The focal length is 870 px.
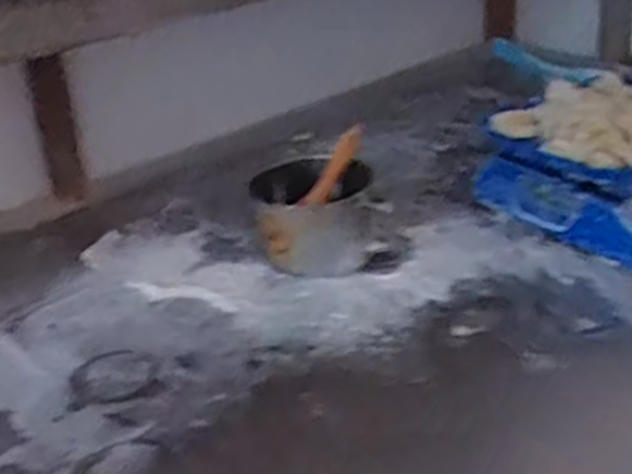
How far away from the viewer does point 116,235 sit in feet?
3.416

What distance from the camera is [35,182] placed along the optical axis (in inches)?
43.83

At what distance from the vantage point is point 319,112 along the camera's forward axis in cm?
126.5

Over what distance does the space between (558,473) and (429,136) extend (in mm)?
595

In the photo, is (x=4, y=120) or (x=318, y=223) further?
(x=4, y=120)

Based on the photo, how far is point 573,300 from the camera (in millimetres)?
851

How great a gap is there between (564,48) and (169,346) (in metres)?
0.785

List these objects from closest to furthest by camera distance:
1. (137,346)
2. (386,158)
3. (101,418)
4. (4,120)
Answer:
(101,418) → (137,346) → (4,120) → (386,158)

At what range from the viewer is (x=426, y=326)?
32.78 inches

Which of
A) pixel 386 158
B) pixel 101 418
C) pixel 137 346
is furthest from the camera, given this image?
pixel 386 158

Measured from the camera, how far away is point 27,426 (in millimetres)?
759

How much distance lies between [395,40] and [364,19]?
0.052 metres

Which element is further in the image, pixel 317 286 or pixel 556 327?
pixel 317 286

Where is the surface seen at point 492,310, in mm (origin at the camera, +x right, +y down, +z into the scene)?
(175, 73, 858)

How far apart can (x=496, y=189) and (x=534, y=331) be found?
0.202 m

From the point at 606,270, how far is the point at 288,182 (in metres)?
0.353

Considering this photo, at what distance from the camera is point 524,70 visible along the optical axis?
3.495 feet

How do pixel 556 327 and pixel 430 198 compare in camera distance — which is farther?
pixel 430 198

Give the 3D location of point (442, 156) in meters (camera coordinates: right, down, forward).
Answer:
(0.166, -0.107, 1.137)

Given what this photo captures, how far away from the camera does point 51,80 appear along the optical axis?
3.553 ft

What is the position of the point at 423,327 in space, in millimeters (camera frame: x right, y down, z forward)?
(103, 87, 830)

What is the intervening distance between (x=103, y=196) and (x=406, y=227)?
396 millimetres

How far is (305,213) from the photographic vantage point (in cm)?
90.5
